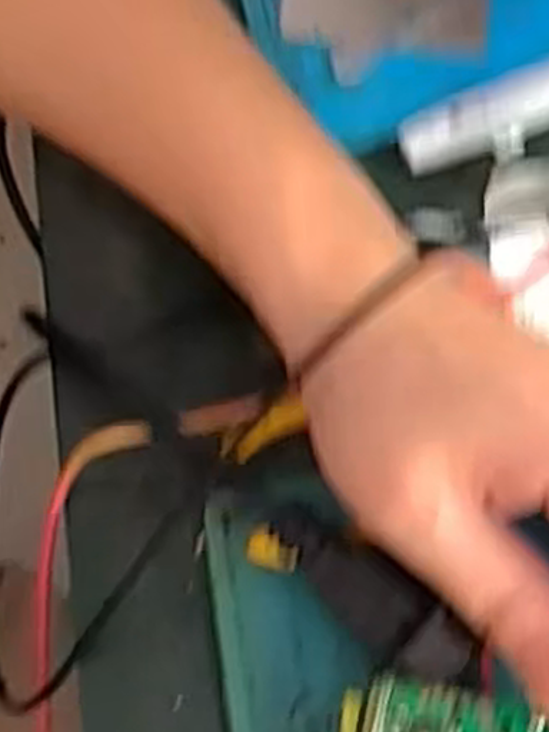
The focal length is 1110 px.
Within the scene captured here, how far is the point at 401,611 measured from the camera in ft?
0.94

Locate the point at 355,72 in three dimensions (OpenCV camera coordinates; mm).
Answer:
(26, -93, 374)

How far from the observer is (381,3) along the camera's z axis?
384mm

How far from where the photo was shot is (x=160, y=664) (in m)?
0.31

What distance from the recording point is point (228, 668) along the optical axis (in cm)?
30.8

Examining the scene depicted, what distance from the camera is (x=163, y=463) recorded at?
1.085 ft

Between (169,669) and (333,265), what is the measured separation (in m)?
0.12

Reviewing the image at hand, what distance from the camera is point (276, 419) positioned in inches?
12.72

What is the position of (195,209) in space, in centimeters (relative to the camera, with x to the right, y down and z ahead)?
(-2.1, -4.0, 30.1)

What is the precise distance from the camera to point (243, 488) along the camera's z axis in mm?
324

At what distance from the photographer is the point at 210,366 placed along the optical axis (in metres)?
0.34

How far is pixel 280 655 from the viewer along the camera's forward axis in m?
0.31

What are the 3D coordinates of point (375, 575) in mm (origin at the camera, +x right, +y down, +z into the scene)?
(27, 56, 289)
